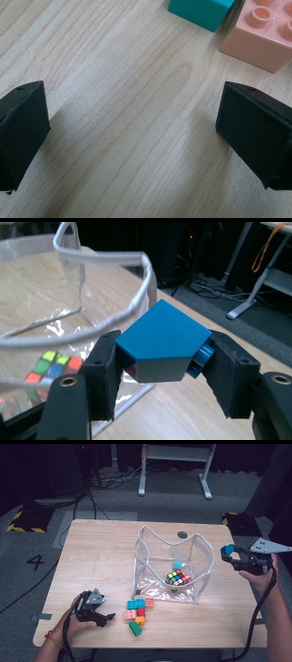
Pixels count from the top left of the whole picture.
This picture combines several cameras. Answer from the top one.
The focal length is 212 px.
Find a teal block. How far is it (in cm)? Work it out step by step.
Position in the image: (205, 2)
Endpoints: (167, 8), (229, 8)
Size in the image = 229 - 167 = 62 px
Real size ~ 3.4 cm
Depth = focal length * real size / size in the image = 212 * 3.4 / 62 = 11.6 cm
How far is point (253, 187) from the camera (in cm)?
9.2
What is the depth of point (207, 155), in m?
0.097
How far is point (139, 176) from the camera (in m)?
0.093
